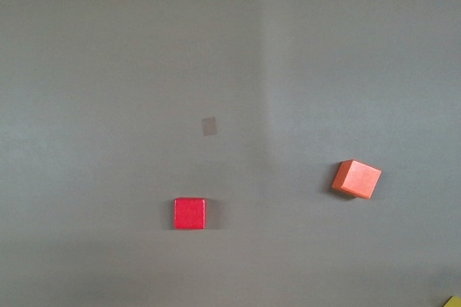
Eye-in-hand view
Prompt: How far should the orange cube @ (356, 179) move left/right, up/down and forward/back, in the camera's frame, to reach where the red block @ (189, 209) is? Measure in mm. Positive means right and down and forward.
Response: (-265, 47, 17)

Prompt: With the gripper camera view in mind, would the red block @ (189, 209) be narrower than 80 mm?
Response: yep

